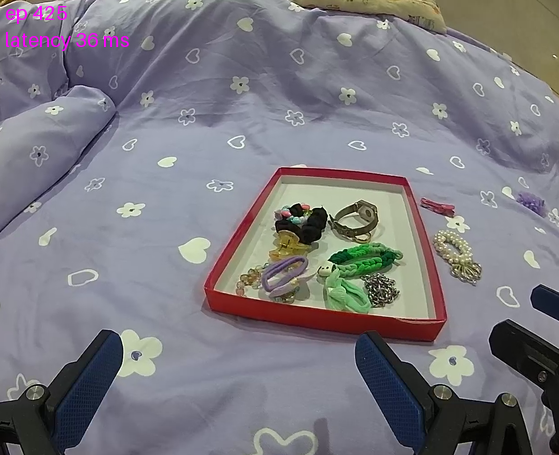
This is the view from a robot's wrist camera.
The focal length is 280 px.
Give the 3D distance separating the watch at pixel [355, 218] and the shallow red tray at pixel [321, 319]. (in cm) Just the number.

19.1

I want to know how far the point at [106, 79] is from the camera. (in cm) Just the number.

56.6

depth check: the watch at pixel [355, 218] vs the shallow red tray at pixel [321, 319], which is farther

watch

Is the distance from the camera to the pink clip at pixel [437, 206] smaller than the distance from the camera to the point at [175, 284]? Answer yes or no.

no

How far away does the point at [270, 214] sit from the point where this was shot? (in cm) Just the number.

38.0

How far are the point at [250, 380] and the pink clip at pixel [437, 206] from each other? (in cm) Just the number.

37.3

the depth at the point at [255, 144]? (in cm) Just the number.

52.7

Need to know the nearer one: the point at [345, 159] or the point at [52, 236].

point at [52, 236]

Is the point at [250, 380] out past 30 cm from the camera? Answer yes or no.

no

